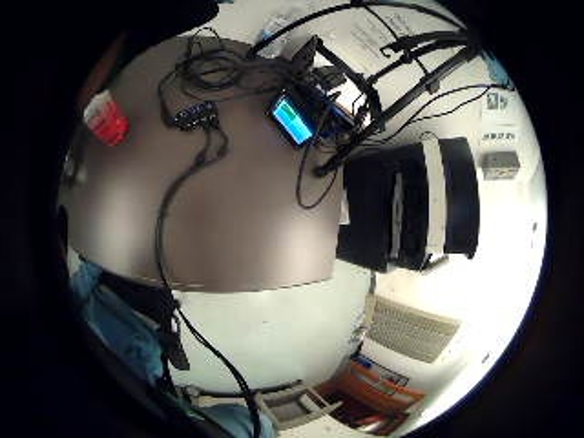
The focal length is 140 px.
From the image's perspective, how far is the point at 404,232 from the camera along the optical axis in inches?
19.75

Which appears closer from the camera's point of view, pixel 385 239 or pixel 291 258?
pixel 291 258

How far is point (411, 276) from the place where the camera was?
52.12 inches

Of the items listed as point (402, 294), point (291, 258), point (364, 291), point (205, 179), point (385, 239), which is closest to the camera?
point (205, 179)

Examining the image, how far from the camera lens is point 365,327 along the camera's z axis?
1.744 meters

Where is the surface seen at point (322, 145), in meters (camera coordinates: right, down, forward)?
(0.076, -0.196, 0.382)

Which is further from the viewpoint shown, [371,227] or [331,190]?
[371,227]

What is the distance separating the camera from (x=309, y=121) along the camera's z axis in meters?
0.271

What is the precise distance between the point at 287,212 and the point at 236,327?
1.317m

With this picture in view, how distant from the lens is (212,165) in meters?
0.255

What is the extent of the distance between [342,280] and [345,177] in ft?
4.385

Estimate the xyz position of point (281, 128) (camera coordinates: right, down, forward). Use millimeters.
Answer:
(-37, -214, 323)

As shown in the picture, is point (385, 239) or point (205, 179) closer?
point (205, 179)

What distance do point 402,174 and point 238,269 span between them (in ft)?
2.362

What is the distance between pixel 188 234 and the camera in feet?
0.755

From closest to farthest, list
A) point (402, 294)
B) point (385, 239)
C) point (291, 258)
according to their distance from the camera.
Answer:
point (291, 258)
point (385, 239)
point (402, 294)

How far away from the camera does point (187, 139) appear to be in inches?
8.65

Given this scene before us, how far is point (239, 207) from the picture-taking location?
287 mm

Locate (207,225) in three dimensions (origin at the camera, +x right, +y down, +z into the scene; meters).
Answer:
(-0.183, 0.030, 0.250)

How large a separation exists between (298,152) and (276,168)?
0.085 m

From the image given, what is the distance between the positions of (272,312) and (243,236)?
4.066ft

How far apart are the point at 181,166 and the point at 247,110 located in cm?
21.2

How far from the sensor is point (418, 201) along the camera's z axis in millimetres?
444
